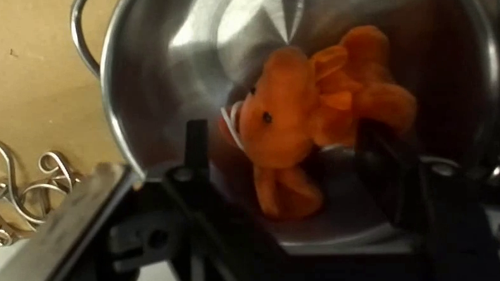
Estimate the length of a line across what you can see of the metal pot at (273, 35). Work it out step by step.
Real size ≈ 16.3 cm
Endpoints: (74, 40), (492, 30)
Apparent size = √((492 - 74)² + (40 - 30)²) = 418 px
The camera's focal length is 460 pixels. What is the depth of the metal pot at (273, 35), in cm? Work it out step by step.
Distance from the camera = focal length × real size / apparent size = 460 × 16.3 / 418 = 17.9 cm
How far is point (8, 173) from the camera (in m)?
0.248
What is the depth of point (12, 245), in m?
0.258
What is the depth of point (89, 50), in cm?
21.6
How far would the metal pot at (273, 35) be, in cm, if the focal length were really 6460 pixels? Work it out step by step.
Distance from the camera = focal length × real size / apparent size = 6460 × 16.3 / 418 = 251.9 cm
